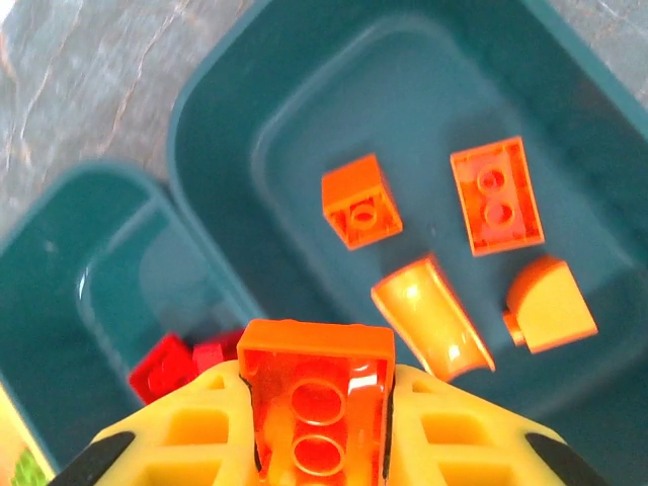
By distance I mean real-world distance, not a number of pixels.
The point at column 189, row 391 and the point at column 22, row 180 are 0.316 m apart.
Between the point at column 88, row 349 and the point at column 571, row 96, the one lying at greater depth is the point at column 88, row 349.
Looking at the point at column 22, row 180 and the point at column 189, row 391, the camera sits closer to the point at column 189, row 391.
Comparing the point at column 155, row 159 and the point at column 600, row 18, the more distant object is the point at column 155, row 159.
